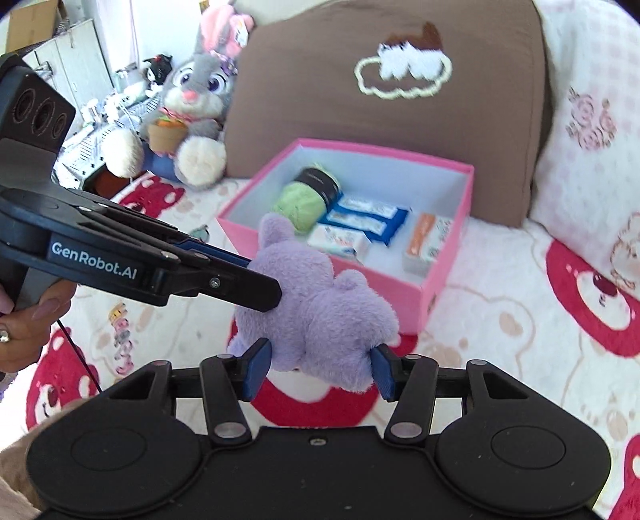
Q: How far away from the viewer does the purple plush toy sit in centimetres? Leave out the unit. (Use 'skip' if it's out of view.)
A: 13.7
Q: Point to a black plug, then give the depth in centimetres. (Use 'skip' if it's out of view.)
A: skip
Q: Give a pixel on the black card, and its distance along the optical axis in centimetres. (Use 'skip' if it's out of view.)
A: skip
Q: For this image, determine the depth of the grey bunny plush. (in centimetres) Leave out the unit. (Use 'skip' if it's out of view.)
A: 56.1
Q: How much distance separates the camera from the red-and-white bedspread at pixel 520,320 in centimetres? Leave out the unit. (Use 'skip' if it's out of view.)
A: 30.5
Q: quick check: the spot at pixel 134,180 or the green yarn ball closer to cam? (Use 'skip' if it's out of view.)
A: green yarn ball
